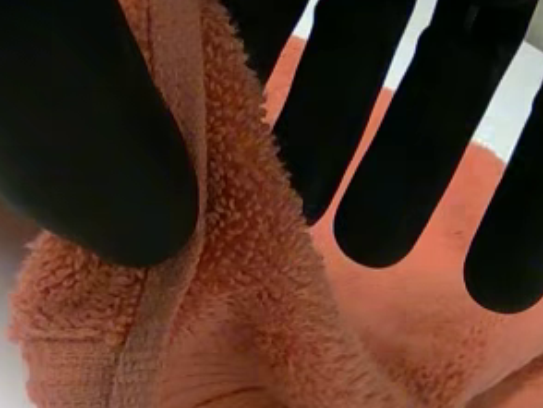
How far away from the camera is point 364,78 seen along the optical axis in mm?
149

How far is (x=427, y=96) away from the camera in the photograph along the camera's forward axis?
0.14 metres

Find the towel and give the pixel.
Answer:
[235,368]

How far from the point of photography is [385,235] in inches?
5.80

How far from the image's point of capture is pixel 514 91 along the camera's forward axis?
0.57 m
